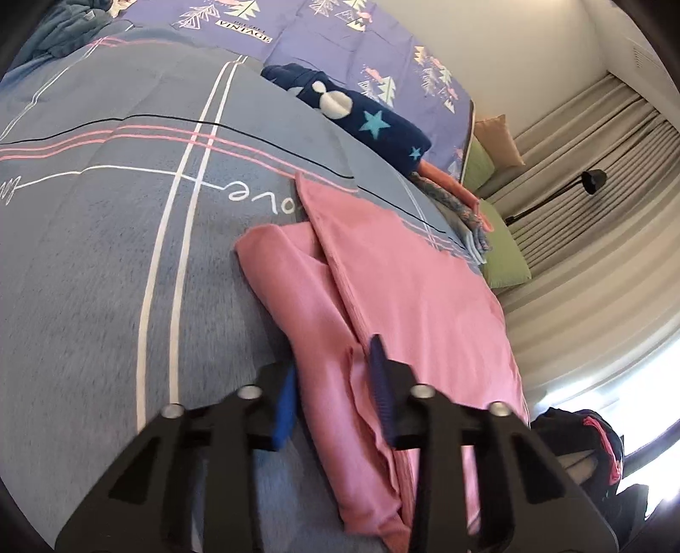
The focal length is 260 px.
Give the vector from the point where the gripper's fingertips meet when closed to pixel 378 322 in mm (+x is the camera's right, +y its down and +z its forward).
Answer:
(22, -9, 13)

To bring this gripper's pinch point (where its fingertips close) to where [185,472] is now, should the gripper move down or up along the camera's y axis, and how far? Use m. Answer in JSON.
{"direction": "down", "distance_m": 0.017}

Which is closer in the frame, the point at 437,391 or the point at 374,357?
the point at 437,391

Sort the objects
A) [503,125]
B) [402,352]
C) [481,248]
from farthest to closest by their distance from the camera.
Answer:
[503,125] > [481,248] > [402,352]

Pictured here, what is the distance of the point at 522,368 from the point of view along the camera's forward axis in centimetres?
109.1

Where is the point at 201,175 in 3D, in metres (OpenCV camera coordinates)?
(-0.081, -0.060, 0.132)

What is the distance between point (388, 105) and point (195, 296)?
941 millimetres

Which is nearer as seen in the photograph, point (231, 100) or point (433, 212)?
point (231, 100)

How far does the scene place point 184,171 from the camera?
125 millimetres

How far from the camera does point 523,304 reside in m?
1.18

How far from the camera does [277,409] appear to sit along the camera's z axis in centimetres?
7.0

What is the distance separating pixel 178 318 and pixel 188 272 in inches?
0.88

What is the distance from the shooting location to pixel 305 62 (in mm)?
530

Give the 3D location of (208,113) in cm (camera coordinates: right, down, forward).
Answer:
(-10.7, -13.5, 16.5)

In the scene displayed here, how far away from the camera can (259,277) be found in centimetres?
11.7

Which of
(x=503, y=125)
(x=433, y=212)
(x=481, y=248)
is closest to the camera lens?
(x=433, y=212)

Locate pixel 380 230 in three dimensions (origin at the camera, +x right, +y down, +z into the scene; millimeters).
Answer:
(35, -39, 213)

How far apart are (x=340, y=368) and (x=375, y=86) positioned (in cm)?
93.9

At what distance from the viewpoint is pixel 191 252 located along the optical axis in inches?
4.20

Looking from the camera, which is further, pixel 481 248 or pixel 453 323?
pixel 481 248

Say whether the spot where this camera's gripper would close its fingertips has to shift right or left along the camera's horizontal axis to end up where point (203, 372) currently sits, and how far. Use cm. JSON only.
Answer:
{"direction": "left", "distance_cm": 5.1}

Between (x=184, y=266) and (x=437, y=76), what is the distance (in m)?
1.36

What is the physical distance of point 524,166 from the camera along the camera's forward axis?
1.27 m

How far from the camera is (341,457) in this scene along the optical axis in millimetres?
89

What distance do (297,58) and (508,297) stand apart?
1.48m

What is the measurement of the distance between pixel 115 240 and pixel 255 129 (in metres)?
0.15

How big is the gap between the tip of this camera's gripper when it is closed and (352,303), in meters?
0.02
